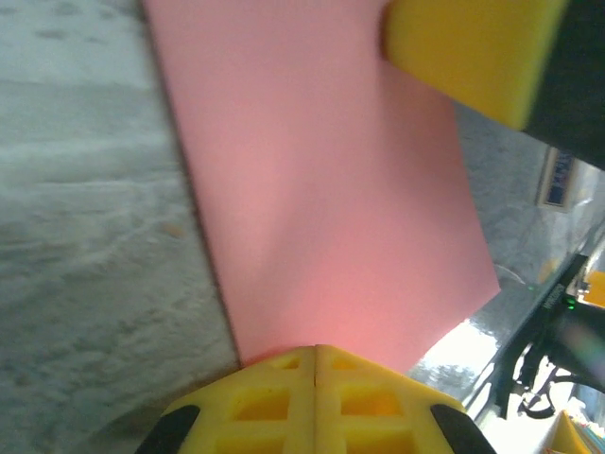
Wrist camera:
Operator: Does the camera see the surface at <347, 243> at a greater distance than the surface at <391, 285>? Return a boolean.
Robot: false
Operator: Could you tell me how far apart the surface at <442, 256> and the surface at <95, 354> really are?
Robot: 5 inches
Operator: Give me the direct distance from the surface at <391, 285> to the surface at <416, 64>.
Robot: 3 inches
